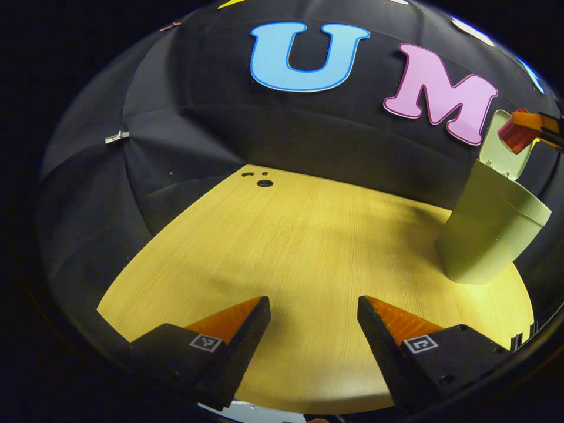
Can you see whether pixel 460,245 or pixel 427,110 is farther from the camera? Answer in a sentence. Pixel 427,110 is more distant.
Of the two, pixel 379,277 and pixel 295,103, which one is farther back? Answer in a sentence. The more distant is pixel 295,103.
What's the depth of the bare wooden table at 299,247 in this frame? Roughly is fine. Answer in a sentence. Its depth is about 39 centimetres.
How distant is the bare wooden table at 299,247 from pixel 295,103? Roughly is fine. Answer in a sentence. I get 46 centimetres.
Distance from pixel 427,110 to pixel 379,277? Roughly is fine. Tell me briefly. Just about 53 centimetres.
How far are pixel 460,245 and pixel 227,184 from each other? Roughly is fine. Tell me briefly. Roughly 71 centimetres in a straight line.
the depth at pixel 397,288? Roughly is fine. Tell me briefly. Looks like 29 centimetres.
Along the viewing direction, how far away is pixel 430,320? Roughly is fine. Answer in a sentence. Pixel 430,320 sits about 21 centimetres away.
